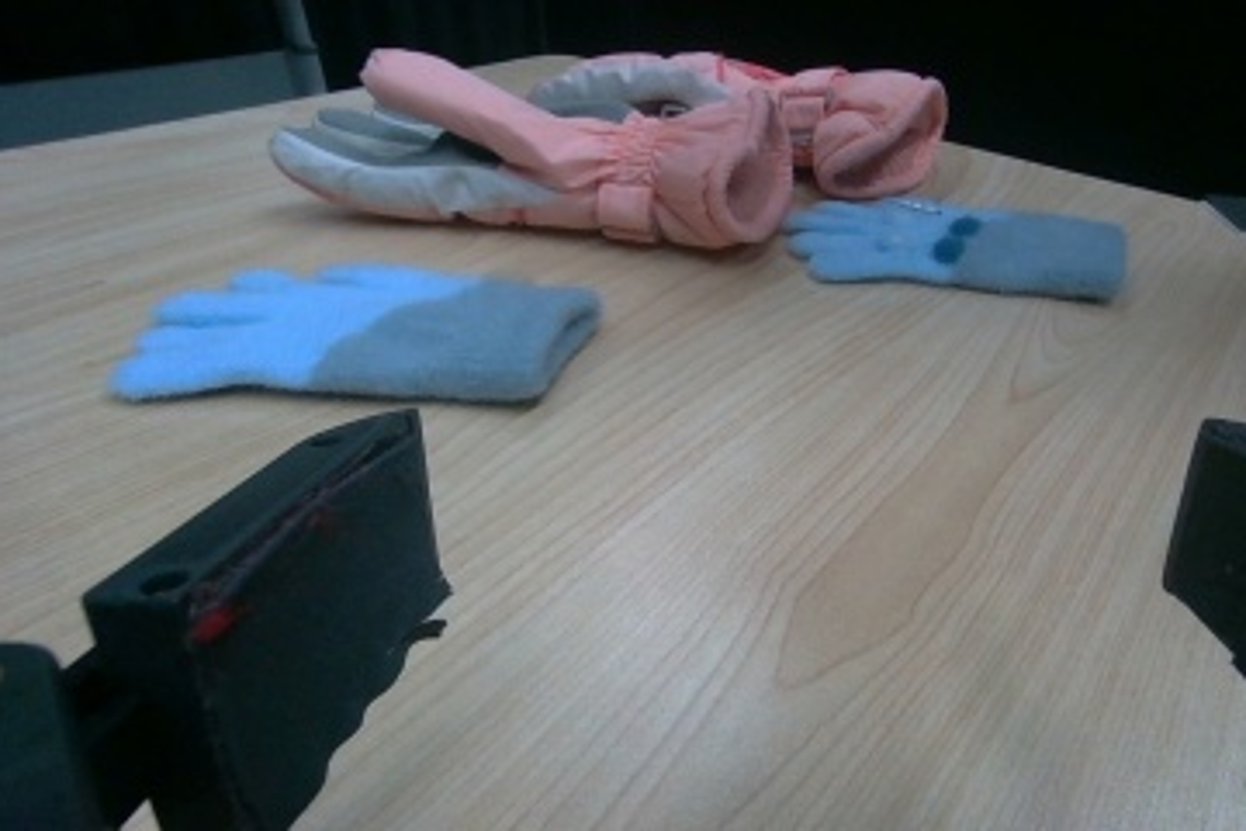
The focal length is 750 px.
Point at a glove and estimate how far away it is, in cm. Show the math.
Position in the image: (375, 330)
Edges: (147, 332), (590, 332)
Size in the image = 590 - 147 = 443 px
Physical size: about 13.7 cm
Distance = focal length * physical size / size in the image = 750 * 13.7 / 443 = 23.2 cm
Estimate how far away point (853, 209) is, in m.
0.335
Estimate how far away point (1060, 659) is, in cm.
15.5
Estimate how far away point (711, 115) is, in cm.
30.3
